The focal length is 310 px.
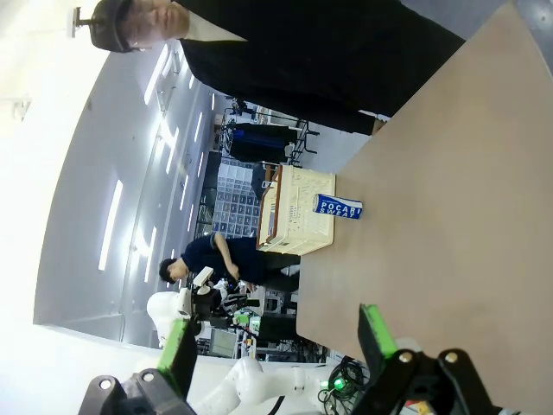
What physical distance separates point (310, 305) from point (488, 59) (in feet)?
3.243

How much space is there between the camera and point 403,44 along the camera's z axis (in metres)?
0.650

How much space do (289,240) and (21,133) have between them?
2.274m

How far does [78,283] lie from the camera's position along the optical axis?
241.2 centimetres

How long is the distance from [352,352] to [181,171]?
4.848m

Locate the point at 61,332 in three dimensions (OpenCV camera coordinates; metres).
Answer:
(-1.399, 0.780, 1.621)

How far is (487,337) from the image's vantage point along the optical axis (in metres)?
0.349

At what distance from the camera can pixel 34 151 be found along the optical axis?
189.8cm

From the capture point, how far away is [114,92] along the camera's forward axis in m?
2.766

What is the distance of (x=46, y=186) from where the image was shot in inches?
76.08

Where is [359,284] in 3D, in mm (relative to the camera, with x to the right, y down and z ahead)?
(223, 185, 792)

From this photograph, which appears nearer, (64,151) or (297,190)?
(297,190)

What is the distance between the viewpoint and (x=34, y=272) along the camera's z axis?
1.771 meters

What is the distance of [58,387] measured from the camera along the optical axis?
4.776 ft

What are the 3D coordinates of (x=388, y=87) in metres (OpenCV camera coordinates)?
(0.304, -0.336, 0.752)

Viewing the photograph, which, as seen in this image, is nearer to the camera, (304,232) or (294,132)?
(304,232)

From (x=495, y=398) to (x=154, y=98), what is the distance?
15.125ft

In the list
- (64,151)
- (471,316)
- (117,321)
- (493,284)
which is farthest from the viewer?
(117,321)

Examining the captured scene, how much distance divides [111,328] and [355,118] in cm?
347.8

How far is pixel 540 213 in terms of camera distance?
29.4cm

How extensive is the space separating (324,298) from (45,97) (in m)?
2.607

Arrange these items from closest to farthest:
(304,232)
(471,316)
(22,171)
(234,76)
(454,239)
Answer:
1. (471,316)
2. (454,239)
3. (234,76)
4. (304,232)
5. (22,171)

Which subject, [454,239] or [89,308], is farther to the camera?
[89,308]
